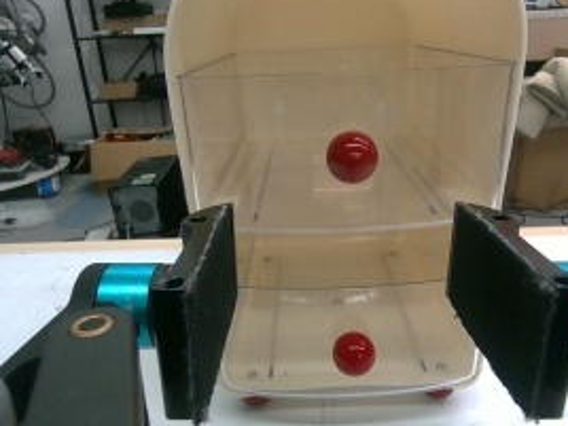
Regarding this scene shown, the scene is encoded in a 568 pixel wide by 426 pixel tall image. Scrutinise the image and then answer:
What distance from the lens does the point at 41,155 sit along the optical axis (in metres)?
2.725

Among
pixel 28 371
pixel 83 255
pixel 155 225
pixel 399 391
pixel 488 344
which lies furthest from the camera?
pixel 155 225

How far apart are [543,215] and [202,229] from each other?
227.4cm

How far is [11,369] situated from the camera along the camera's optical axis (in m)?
0.062

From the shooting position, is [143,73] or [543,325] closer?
[543,325]

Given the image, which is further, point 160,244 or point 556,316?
point 160,244

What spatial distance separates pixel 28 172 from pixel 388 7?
272.1 cm

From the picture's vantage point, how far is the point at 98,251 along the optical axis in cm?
42.8

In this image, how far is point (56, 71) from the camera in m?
2.884

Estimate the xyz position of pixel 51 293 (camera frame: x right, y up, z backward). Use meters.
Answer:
(-0.179, -0.062, -0.358)

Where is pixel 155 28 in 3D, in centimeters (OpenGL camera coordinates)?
(-76.7, 110.7, -280.2)

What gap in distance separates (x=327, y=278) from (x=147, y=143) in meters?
2.403

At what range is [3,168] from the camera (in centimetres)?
253.6

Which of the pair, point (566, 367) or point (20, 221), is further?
point (20, 221)

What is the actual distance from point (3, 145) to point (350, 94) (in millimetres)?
3027

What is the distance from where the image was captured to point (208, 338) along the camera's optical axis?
0.258 ft

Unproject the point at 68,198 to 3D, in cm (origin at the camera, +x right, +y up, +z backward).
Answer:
(-118.8, 8.1, -257.7)

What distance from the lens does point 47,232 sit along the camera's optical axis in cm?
214.7

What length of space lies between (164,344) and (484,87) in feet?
0.474

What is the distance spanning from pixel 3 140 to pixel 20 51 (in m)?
0.557

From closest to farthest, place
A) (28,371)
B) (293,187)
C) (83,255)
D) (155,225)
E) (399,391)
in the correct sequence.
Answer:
(28,371) < (293,187) < (399,391) < (83,255) < (155,225)

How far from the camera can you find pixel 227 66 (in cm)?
26.1

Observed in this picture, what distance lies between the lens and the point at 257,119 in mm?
167
